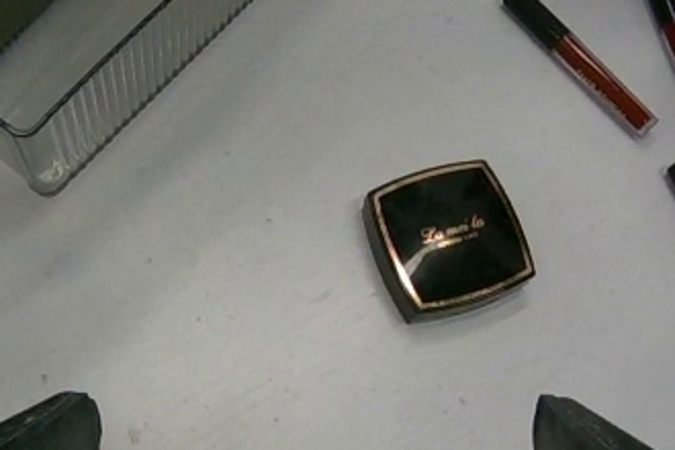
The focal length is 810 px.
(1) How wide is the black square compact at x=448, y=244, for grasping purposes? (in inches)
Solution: about 3in
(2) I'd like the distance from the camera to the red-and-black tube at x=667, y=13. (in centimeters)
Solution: about 43cm
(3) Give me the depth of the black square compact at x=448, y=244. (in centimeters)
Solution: about 36cm
